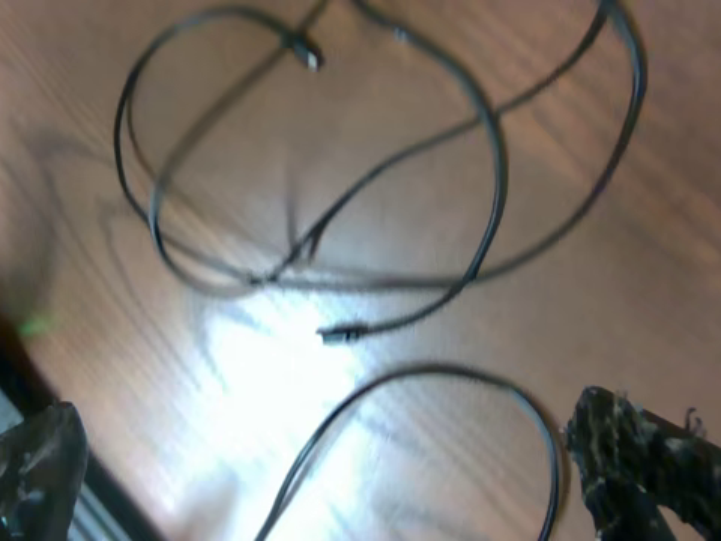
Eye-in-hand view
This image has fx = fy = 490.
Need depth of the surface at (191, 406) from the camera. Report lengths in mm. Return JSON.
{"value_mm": 352}
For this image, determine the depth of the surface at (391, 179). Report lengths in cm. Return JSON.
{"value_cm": 31.0}
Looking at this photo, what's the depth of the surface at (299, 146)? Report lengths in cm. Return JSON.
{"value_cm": 32.4}
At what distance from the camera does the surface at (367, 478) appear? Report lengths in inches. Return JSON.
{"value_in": 12.6}
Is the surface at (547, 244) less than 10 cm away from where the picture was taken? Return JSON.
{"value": false}
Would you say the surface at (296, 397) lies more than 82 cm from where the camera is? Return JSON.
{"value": false}
